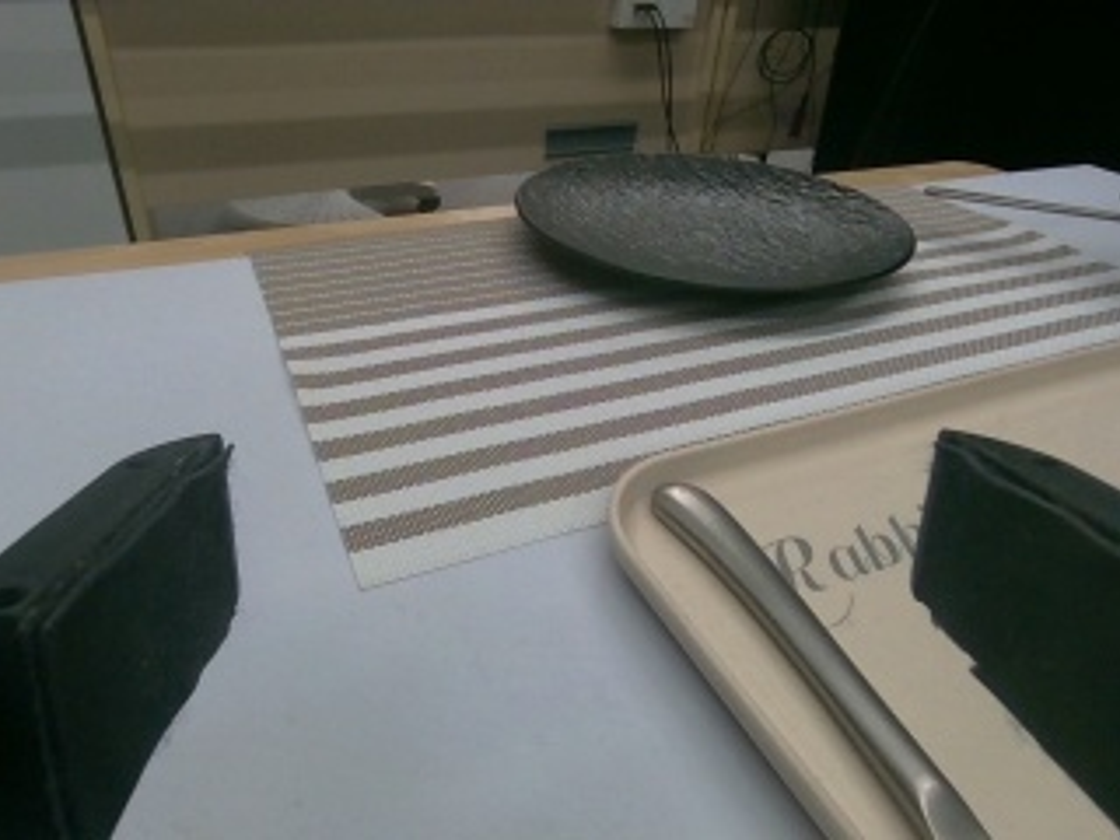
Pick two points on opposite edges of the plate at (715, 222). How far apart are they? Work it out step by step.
Physical size: about 20.0 cm
Edges: (516, 197), (912, 247)
Apparent size = sqrt((912 - 516)^2 + (247 - 197)^2) = 399 px
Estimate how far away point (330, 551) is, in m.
0.216
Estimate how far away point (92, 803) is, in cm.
6.3
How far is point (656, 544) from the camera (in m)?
0.217
